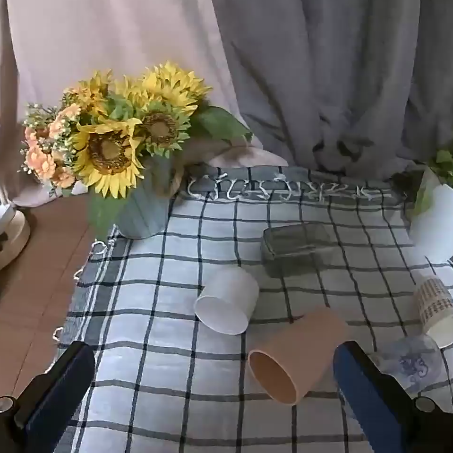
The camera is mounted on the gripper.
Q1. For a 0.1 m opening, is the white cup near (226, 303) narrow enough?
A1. yes

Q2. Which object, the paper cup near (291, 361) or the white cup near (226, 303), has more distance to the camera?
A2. the white cup

